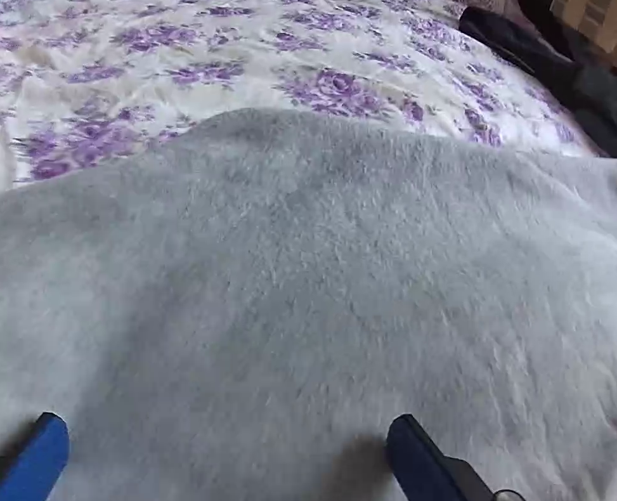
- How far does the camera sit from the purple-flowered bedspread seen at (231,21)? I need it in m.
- Looks like 0.321 metres.
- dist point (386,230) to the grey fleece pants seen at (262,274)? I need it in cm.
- About 5.2 centimetres, straight-line.
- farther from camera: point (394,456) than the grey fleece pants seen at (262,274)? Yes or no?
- No
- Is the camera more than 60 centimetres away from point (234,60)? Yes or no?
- No
